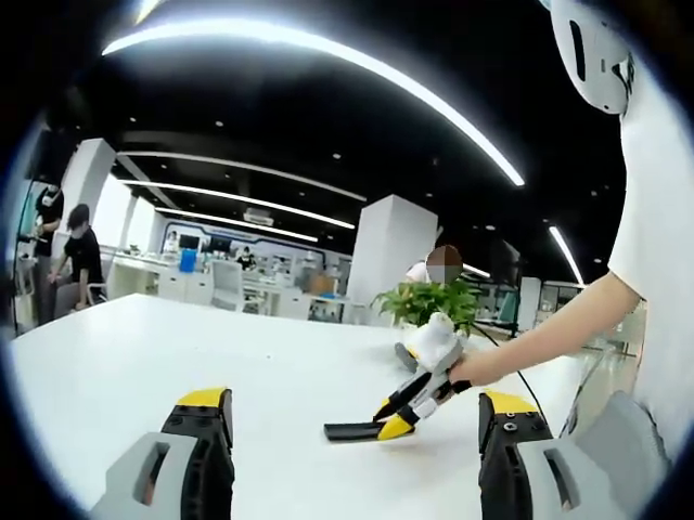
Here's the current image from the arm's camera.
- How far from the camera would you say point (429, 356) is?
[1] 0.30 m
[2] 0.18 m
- [1]
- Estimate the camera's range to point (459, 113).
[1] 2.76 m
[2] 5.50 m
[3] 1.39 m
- [3]
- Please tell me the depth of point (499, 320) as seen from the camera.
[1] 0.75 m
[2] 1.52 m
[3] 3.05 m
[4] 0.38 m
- [2]
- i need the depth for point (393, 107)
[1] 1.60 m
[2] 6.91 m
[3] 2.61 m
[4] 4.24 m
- [1]
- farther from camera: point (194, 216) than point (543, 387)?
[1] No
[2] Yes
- [2]
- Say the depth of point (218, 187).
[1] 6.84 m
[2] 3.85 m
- [2]
